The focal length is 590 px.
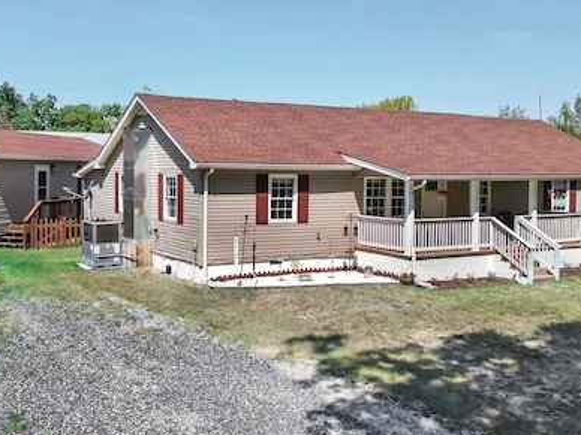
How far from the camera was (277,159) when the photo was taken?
1542 cm

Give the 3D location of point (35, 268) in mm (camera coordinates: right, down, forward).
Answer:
(-6812, 1358, 15240)

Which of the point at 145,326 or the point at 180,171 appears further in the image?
the point at 180,171

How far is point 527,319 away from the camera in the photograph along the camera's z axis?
1201 cm

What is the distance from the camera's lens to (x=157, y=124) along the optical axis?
16.4 meters

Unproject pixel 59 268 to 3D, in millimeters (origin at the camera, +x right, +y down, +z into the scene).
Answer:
(-6244, 1374, 15466)

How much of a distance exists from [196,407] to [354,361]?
2898 millimetres

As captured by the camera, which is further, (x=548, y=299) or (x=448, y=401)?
(x=548, y=299)

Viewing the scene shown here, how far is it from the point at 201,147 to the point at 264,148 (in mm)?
1856

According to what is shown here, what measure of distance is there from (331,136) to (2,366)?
12424 mm

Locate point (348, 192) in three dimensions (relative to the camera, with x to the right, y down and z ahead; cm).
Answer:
(161, -72, 1684)

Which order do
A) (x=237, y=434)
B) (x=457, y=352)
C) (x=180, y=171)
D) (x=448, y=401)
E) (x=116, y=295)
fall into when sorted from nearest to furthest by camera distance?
(x=237, y=434) → (x=448, y=401) → (x=457, y=352) → (x=116, y=295) → (x=180, y=171)

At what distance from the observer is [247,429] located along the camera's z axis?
6441 millimetres

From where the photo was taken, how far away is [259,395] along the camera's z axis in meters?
7.47

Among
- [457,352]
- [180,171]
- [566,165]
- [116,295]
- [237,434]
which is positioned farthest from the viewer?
[566,165]

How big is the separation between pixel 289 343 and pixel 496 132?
624 inches

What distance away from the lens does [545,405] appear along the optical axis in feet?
24.7

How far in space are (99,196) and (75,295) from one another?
27.2 ft

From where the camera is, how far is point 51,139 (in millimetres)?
25963

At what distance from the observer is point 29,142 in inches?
893

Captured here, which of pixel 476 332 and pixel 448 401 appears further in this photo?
pixel 476 332

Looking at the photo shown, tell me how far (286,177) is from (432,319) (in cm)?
585

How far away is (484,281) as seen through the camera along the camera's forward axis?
1598 cm
